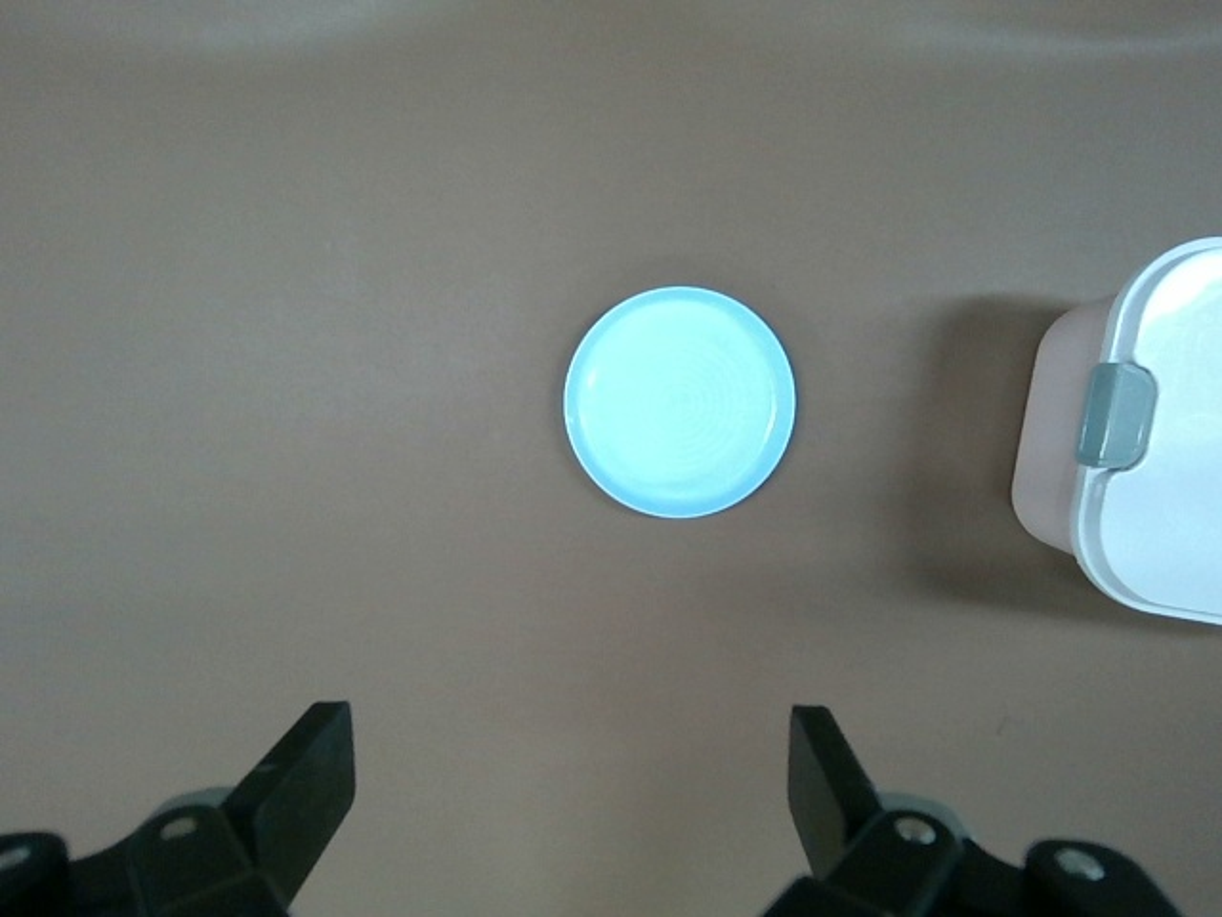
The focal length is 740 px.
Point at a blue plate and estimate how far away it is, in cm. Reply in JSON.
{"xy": [680, 402], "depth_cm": 61.0}
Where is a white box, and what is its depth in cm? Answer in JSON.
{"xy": [1169, 497], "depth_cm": 45.9}
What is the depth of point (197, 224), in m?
0.613
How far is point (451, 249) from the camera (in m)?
0.610
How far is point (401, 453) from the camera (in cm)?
62.4
